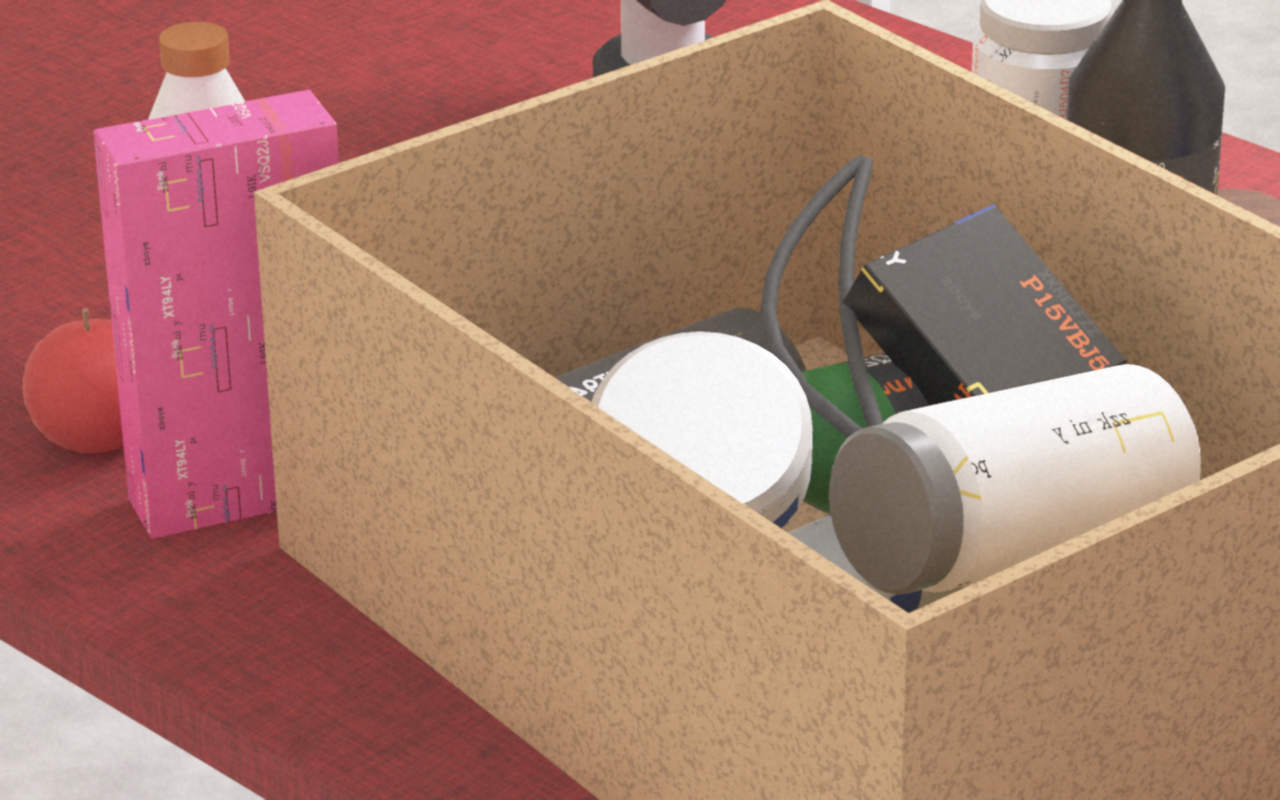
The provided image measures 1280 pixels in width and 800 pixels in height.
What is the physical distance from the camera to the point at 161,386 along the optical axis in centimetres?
152.7

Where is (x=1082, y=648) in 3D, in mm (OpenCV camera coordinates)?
(153, 86, 1258)

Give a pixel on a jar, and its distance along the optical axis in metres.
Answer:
[1006,476], 1.307 metres

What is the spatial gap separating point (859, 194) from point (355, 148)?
443 mm

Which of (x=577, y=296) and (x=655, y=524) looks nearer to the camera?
(x=655, y=524)

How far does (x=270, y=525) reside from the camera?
5.152ft

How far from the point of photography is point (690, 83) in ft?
5.200

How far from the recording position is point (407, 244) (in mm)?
1522

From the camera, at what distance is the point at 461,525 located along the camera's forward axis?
1418mm

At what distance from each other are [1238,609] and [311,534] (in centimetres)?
41.6

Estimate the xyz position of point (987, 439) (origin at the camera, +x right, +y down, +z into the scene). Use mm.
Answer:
(125, 14, 1311)

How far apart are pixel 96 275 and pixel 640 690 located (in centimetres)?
52.3

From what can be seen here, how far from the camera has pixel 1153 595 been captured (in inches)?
50.03

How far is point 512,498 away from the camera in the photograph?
4.522 feet

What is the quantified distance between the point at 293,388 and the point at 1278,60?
2.171 m

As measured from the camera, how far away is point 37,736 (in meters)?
2.571

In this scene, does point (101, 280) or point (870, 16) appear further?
point (870, 16)

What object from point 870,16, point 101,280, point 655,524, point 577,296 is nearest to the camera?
point 655,524
